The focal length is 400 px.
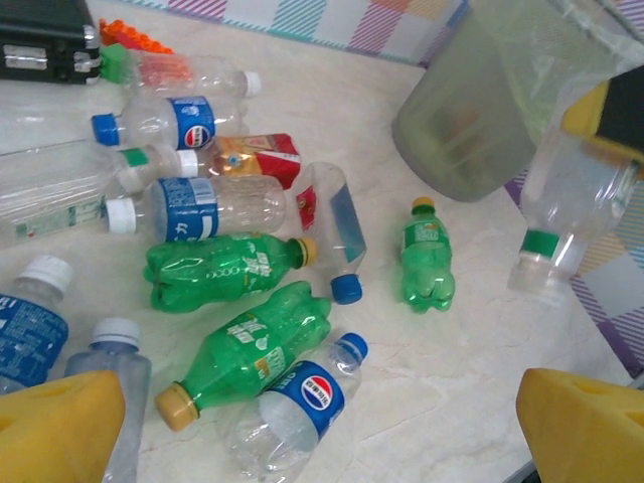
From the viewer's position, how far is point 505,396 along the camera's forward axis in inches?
18.52

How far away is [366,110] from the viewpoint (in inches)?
26.39

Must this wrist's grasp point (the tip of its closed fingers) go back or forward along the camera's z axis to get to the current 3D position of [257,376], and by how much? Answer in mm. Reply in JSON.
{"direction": "forward", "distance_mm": 205}

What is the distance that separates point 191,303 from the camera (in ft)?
1.056

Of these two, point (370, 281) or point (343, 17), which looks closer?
point (370, 281)

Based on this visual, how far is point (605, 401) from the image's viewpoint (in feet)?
0.235

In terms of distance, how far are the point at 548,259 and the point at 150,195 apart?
1.048 ft

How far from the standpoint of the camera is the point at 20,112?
38.2 centimetres

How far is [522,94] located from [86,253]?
0.505 meters

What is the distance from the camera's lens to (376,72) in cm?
76.1

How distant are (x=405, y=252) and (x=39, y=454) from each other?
435mm

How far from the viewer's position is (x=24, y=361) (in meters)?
0.237

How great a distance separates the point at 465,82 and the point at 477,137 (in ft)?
0.250

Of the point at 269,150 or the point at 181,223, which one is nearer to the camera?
the point at 181,223

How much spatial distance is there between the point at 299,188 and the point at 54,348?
0.975 feet

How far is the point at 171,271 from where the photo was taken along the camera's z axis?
309mm

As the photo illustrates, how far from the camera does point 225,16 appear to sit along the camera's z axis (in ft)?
2.109

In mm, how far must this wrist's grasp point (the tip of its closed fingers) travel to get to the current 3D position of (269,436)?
212

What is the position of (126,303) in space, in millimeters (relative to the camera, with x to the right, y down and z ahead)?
(-162, 52, 334)

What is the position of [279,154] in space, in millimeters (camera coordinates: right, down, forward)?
(-40, -96, 428)

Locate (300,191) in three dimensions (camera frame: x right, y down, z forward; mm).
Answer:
(-19, -61, 472)

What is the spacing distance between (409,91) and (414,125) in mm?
201

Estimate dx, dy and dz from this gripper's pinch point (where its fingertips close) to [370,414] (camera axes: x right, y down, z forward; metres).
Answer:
(0.052, 0.131, 0.288)

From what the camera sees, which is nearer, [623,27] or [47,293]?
[47,293]

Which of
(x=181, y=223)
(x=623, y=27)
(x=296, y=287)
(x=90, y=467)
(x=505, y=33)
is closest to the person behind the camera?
(x=90, y=467)

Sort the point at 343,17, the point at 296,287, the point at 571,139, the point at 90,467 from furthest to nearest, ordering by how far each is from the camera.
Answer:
the point at 343,17, the point at 296,287, the point at 571,139, the point at 90,467

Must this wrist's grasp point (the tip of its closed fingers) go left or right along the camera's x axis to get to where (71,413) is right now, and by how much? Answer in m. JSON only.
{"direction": "left", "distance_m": 0.047}
